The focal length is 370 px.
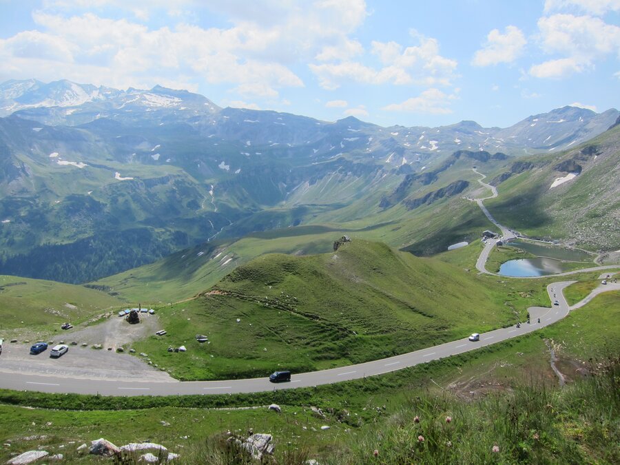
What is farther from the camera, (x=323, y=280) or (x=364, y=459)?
(x=323, y=280)

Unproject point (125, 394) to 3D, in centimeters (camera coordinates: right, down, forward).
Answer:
(-2186, 1914, 4391)

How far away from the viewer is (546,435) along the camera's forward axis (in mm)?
11508

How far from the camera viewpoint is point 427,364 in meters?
61.1

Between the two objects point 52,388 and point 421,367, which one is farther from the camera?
point 421,367

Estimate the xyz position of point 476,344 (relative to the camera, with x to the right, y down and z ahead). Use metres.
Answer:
(31.83, 21.48, 71.06)

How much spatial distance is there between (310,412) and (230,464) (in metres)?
37.9

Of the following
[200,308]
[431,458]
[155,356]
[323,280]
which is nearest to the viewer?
[431,458]

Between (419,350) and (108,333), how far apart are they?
5302cm

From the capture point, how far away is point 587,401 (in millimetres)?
13031

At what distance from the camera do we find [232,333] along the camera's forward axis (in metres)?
60.9

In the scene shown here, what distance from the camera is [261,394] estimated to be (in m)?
48.0

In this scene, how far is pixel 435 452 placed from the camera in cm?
1071

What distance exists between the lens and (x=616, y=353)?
1542 centimetres

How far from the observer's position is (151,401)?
141 feet

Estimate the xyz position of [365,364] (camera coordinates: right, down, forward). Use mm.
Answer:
(9056, 21600, 60656)

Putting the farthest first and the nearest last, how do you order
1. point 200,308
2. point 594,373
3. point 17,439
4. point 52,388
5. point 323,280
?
point 323,280 > point 200,308 > point 52,388 > point 17,439 > point 594,373

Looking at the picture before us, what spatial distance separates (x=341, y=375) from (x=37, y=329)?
49.5m

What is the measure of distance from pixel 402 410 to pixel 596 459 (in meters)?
6.26

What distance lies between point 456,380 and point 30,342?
63.8m

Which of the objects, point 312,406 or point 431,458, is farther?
point 312,406

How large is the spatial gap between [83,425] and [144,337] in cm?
2475

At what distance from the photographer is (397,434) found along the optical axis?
1234cm
